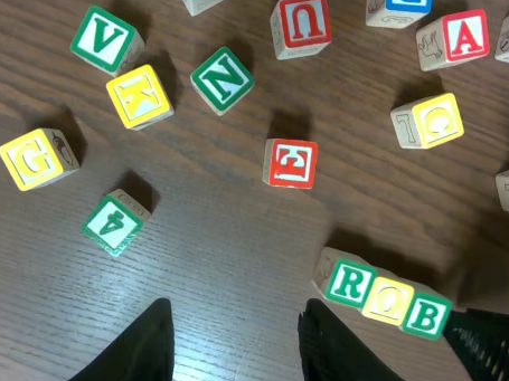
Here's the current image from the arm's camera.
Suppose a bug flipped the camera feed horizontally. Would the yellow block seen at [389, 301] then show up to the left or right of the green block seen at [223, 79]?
Left.

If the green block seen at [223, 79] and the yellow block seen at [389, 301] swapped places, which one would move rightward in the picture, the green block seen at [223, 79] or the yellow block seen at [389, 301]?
The green block.

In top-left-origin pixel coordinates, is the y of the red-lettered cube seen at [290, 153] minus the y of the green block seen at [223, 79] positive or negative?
Positive.

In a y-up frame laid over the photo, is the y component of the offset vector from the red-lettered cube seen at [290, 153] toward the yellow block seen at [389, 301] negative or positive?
Negative.

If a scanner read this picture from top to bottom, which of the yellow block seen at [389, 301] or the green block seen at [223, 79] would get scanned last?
The yellow block.

